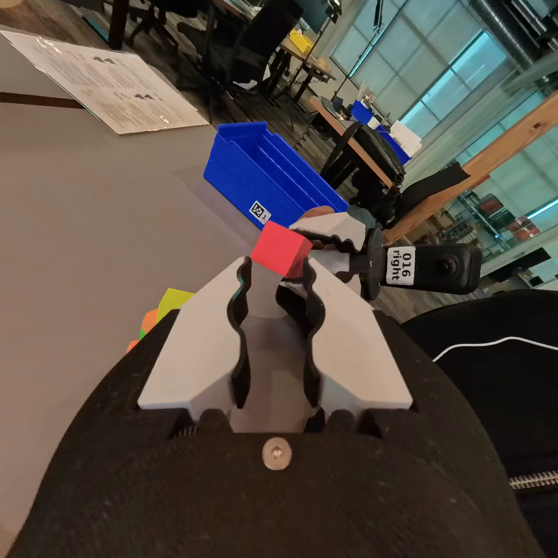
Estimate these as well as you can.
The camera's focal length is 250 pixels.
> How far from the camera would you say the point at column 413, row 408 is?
The camera is 6 cm from the point at column 413, row 408.
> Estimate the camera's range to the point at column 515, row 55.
The camera is 408 cm from the point at column 515, row 55.
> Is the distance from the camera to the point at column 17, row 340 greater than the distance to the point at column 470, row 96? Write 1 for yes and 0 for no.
0
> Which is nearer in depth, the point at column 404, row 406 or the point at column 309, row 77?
I'd say the point at column 404, row 406.
